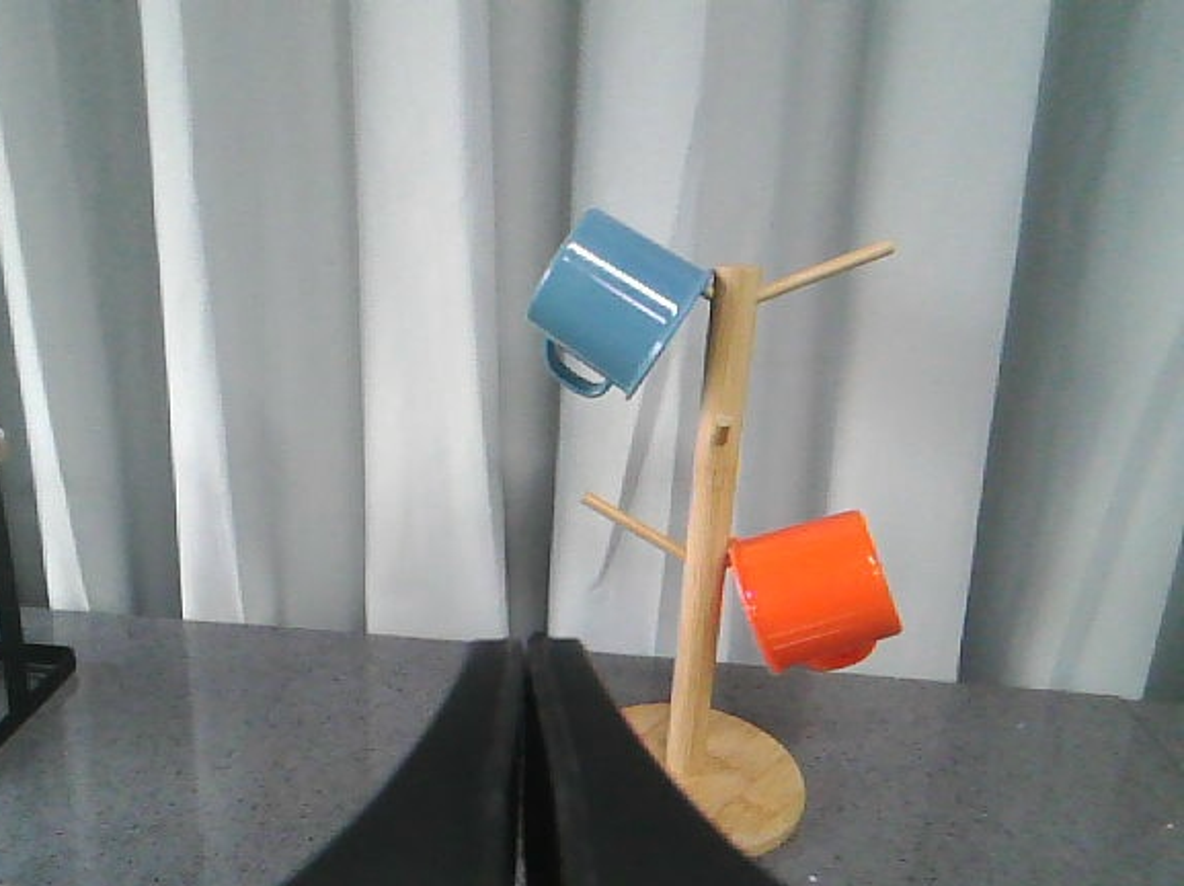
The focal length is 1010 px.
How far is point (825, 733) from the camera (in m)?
0.62
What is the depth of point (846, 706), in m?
0.65
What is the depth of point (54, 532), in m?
0.73
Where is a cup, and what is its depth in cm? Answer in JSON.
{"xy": [612, 298], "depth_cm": 46.5}
